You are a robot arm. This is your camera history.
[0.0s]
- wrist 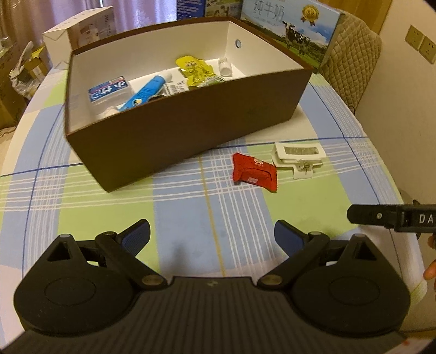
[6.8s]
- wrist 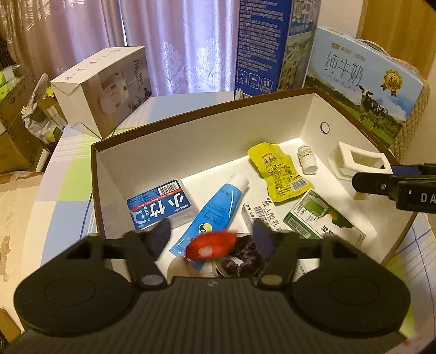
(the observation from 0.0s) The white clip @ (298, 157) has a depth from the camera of 10.7 inches.
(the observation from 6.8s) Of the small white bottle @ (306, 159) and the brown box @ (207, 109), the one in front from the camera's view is the brown box.
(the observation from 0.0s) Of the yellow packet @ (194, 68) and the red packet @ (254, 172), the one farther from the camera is the yellow packet.
